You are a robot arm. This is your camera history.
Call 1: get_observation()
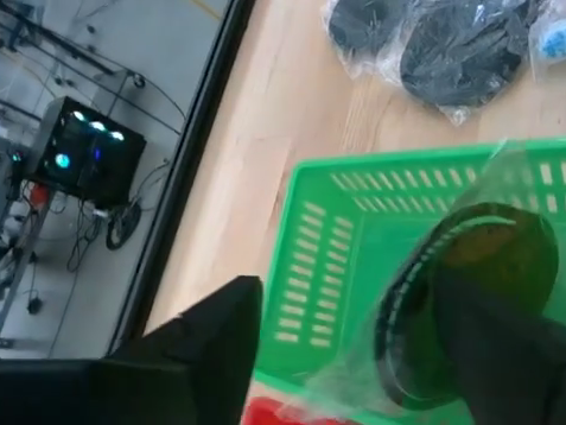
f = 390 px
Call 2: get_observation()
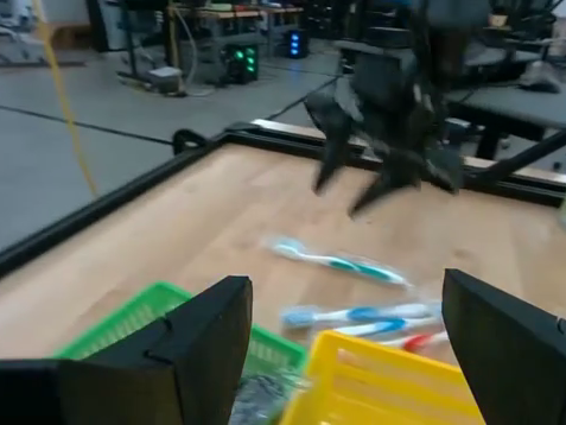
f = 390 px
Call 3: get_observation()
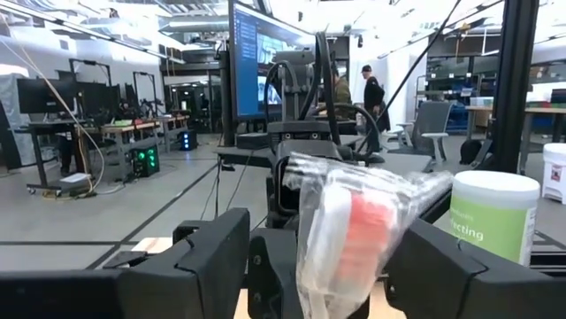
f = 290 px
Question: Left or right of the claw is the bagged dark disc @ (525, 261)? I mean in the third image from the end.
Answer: Right

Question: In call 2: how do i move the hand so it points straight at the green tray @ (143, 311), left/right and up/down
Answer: Left: 14.8 centimetres, down: 12.7 centimetres

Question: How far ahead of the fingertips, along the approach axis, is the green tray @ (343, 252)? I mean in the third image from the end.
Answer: About 10.9 centimetres

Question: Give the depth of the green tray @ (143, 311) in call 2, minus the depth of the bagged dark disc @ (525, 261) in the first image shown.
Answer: 18.7 centimetres

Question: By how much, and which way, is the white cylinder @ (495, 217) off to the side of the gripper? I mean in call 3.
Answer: Right: 27.9 centimetres

